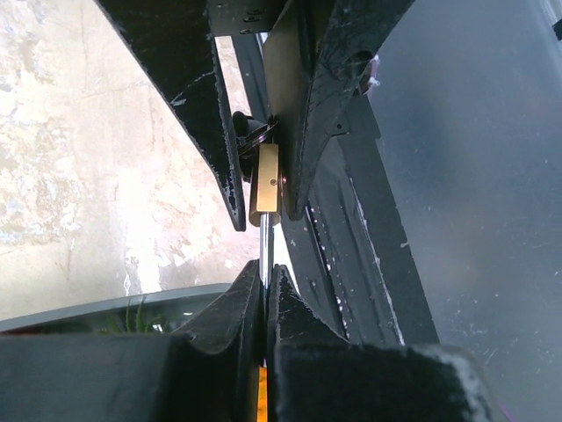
<question>How far back from the lens is the spot at pixel (101,91)? Measure in inches. No need to be exact.</question>
<answer>16 in.</answer>
<question>Need depth of the spot at pixel (507,92) from the camera. Measure in inches. No need to be exact.</question>
<answer>21 in.</answer>
<question>From where the camera stands, is the spot at pixel (32,377) or the spot at pixel (212,214) closer?</question>
<answer>The spot at pixel (32,377).</answer>
